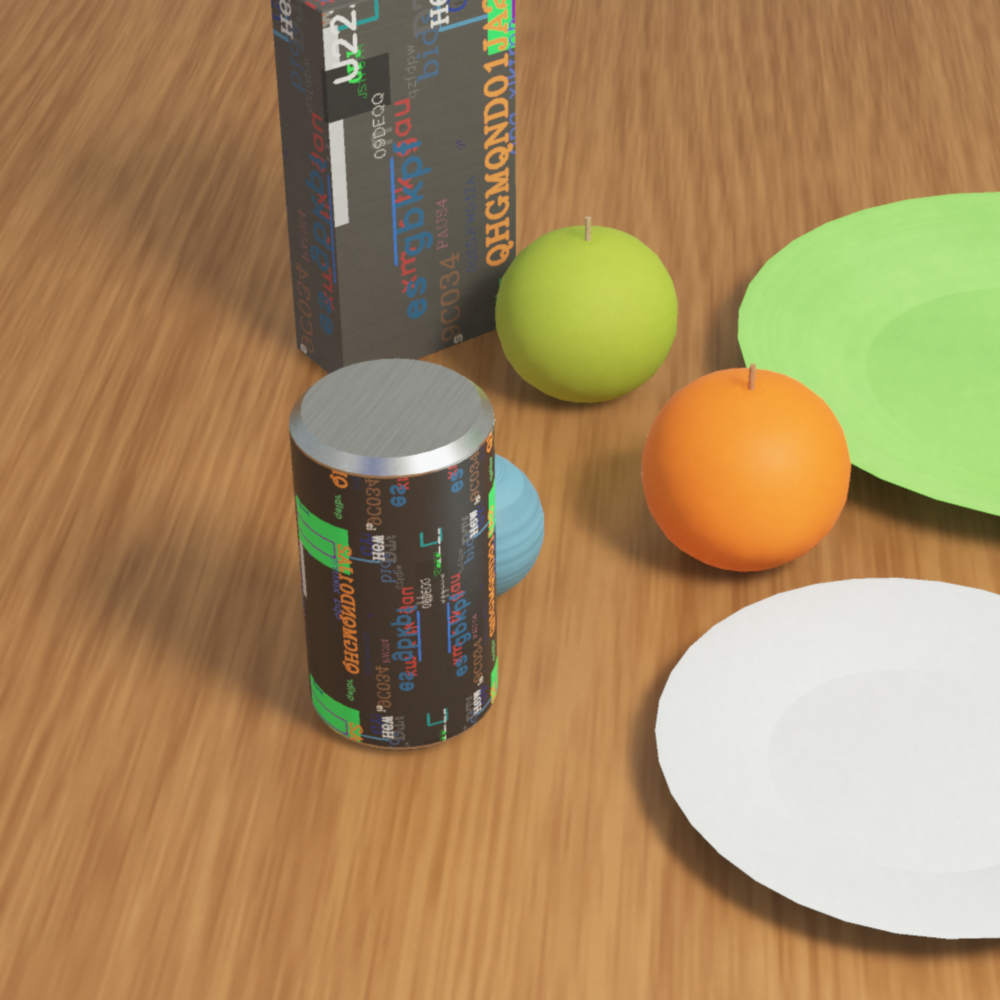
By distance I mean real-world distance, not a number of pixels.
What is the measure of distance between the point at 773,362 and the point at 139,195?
1.159 ft

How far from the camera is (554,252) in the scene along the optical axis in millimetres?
868

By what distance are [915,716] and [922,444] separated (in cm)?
16.8

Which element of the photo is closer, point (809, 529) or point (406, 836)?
point (406, 836)

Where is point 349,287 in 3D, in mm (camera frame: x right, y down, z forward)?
(-63, -89, 887)

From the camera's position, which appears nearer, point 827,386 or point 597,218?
point 827,386

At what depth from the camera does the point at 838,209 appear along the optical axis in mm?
1041

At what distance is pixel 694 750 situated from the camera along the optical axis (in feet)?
2.314

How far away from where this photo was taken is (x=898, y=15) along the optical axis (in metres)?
1.233

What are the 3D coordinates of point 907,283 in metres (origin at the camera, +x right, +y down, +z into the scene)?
(0.186, -0.099, 0.966)

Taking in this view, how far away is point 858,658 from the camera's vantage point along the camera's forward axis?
2.473 feet

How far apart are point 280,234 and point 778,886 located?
0.487m

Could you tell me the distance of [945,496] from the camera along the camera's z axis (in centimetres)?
80.5

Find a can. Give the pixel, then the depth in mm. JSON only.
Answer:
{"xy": [397, 551], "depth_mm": 671}

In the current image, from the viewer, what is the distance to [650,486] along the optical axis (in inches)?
30.96

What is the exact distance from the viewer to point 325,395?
68.4 cm

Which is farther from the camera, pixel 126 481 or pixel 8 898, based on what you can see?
pixel 126 481

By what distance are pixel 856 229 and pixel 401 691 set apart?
0.389 meters
